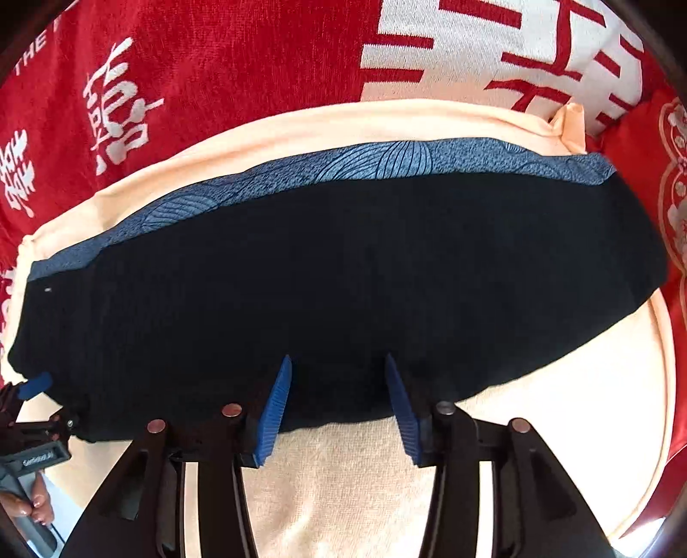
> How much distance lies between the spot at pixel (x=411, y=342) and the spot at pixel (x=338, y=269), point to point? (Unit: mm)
54
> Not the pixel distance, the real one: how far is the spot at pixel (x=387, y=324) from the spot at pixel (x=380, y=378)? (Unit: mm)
27
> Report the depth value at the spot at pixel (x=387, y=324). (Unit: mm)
129
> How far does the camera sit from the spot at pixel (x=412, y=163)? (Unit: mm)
159
